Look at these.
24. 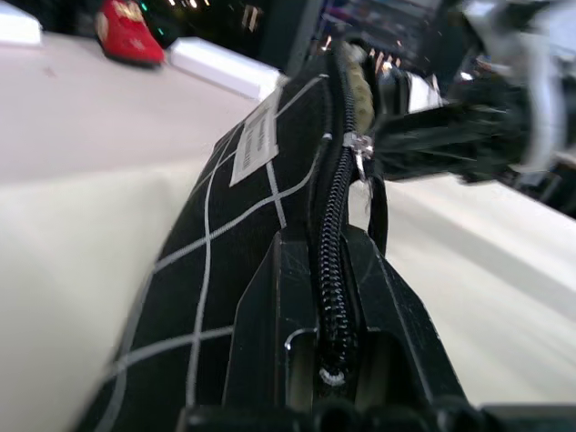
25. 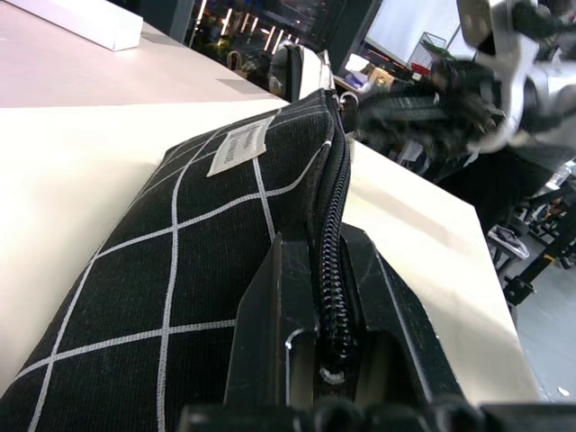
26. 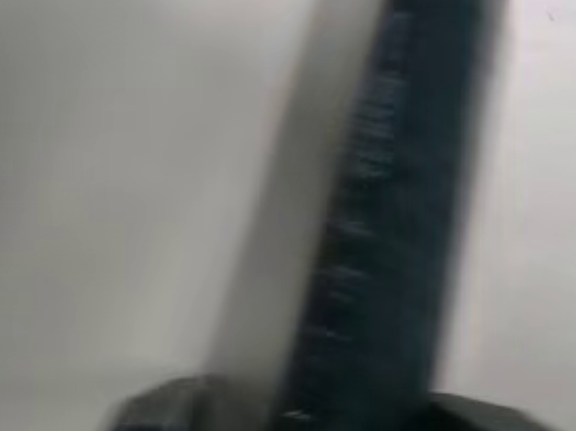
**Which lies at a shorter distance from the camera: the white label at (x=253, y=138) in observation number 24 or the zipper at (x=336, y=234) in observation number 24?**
the zipper

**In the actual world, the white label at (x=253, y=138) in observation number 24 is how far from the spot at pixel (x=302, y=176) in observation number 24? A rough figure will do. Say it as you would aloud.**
sixty-three millimetres

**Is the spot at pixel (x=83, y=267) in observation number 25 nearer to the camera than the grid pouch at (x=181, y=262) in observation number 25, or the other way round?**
the grid pouch at (x=181, y=262) in observation number 25

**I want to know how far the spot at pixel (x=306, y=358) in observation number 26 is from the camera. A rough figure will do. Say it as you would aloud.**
ninety-five millimetres

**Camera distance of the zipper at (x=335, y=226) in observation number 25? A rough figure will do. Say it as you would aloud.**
seventy-nine millimetres

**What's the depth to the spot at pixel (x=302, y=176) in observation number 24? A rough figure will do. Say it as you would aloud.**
one hundred fourteen millimetres

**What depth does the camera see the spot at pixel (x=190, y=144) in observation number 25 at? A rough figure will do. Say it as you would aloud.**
two hundred twenty-nine millimetres

